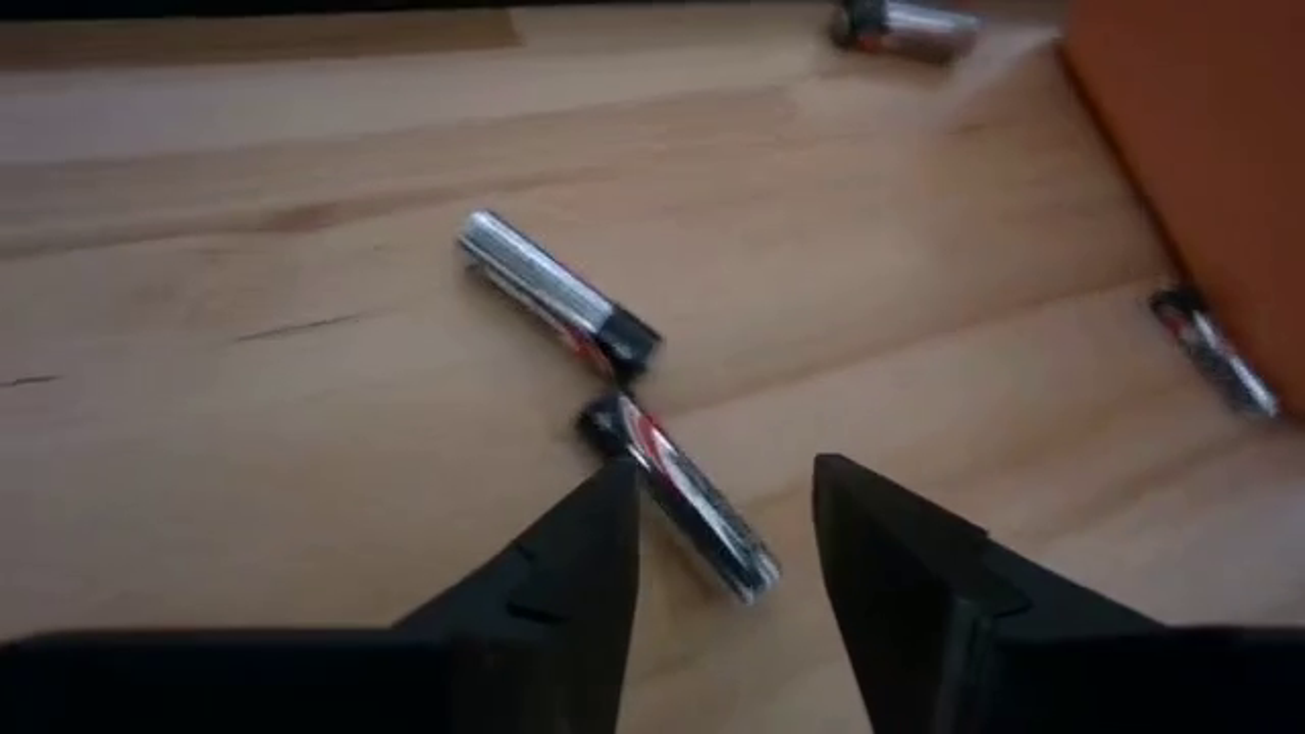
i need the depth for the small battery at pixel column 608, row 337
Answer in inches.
approx. 5.5 inches
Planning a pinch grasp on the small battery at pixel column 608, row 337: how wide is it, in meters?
approx. 0.012 meters
